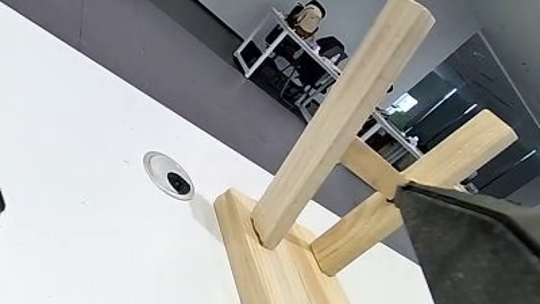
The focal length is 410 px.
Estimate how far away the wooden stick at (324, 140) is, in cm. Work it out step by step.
True size: about 20.5 cm
Edges: (260, 237), (416, 3)
Size in the image = sqrt((416 - 260)^2 + (237 - 3)^2) = 281 px
Distance = focal length * true size / size in the image = 410 * 20.5 / 281 = 29.9 cm
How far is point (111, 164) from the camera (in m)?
0.32
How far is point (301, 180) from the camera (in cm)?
32.3
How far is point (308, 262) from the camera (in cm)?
38.1
